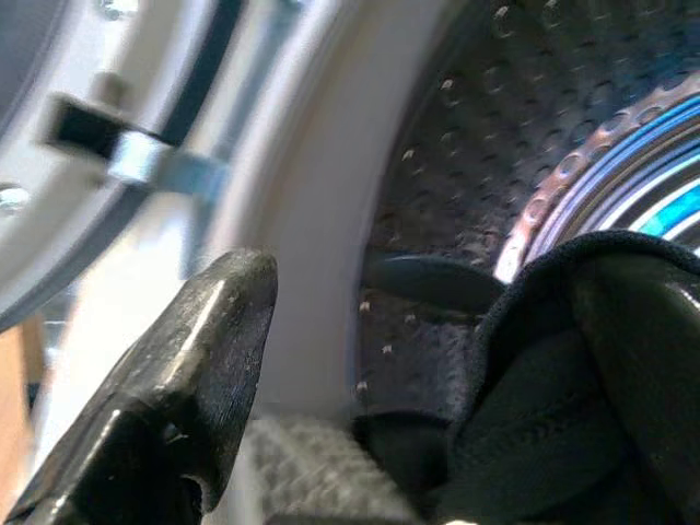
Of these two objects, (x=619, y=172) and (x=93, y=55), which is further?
(x=619, y=172)

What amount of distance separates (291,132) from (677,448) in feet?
0.52

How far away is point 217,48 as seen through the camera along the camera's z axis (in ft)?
0.54

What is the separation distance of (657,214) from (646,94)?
0.14 m

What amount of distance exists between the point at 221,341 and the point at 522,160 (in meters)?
0.48

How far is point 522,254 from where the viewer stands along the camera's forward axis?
520 mm

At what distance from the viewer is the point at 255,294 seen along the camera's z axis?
0.08 m

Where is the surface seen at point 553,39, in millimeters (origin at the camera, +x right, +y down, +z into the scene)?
(166, -179, 356)

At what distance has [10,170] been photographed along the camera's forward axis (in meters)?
0.14

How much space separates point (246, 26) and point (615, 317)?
0.510 feet

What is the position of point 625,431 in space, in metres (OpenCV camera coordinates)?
(0.050, 0.032, 0.080)

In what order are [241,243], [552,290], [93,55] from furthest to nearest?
[241,243] → [93,55] → [552,290]

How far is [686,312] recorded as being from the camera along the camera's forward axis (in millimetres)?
67

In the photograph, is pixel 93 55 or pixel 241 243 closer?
pixel 93 55

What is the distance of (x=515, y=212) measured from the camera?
0.52 m

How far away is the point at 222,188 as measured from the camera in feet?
0.56

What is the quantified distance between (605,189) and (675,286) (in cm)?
52.7

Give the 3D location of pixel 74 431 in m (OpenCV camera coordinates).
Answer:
(-0.035, 0.022, 0.055)

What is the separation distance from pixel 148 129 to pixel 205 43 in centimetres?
4.0

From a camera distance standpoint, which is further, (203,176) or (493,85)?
(493,85)

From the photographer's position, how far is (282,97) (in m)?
0.17

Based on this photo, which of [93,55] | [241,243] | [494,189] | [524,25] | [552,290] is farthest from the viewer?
[494,189]

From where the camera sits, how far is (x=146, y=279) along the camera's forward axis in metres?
0.17
